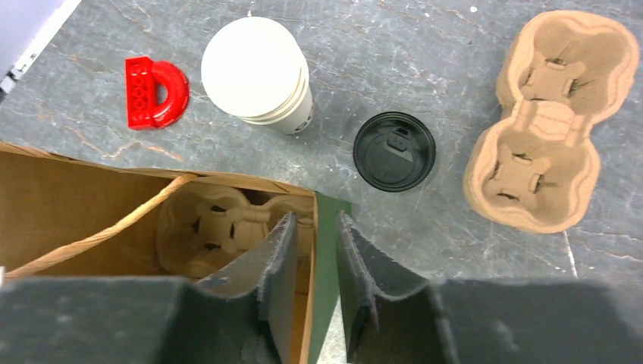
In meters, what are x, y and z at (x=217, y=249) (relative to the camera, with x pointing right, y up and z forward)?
(-0.120, -0.079, 0.387)

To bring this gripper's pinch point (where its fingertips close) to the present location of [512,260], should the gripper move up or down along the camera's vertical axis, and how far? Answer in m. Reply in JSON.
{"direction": "down", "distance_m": 0.072}

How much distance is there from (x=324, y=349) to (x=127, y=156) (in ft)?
1.214

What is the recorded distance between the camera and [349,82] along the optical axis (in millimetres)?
417

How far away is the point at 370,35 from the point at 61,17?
465 millimetres

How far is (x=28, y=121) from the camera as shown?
48.7 cm

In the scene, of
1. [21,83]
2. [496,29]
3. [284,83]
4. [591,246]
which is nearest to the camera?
[284,83]

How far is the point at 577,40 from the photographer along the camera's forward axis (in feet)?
1.052

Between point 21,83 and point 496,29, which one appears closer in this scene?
point 496,29

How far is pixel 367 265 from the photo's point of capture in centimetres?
8.6

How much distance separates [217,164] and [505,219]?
34.3 cm

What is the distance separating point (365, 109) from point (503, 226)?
0.213 m

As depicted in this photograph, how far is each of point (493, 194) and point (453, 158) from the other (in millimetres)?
66

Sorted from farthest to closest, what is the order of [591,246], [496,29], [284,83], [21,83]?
1. [21,83]
2. [496,29]
3. [591,246]
4. [284,83]

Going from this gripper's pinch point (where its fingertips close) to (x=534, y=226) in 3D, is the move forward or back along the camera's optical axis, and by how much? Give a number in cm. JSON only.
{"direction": "forward", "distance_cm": 15.4}

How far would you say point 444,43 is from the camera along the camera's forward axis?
0.402 metres

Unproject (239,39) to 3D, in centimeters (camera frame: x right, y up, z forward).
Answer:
(-7.0, 12.6, 28.4)

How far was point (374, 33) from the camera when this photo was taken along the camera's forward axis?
1.366 ft

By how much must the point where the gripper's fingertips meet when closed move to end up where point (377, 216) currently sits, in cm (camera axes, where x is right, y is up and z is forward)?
(7.2, -2.4, 25.1)

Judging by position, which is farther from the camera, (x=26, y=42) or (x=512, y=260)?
(x=26, y=42)

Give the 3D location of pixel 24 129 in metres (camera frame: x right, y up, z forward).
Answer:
(-0.443, 0.081, 0.487)

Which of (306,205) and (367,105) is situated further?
(367,105)

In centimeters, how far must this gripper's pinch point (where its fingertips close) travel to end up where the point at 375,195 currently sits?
26.2

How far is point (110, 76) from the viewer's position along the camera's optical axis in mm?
471

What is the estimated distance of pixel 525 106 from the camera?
322 mm

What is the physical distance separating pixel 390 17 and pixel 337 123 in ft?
0.499

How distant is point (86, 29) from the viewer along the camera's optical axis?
48.3 centimetres
